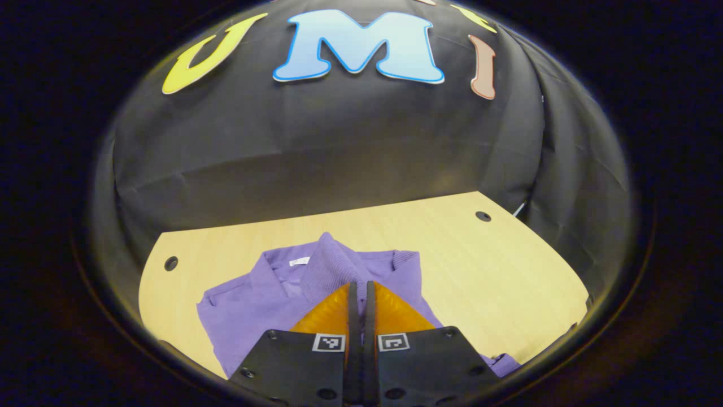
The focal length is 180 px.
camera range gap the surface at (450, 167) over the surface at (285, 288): 10.6 inches
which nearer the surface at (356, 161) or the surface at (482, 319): The surface at (482, 319)
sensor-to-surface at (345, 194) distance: 18.4 inches
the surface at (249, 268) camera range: 11.1 inches
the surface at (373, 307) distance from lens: 3.6 inches
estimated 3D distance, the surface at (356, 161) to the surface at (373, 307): 15.3 inches
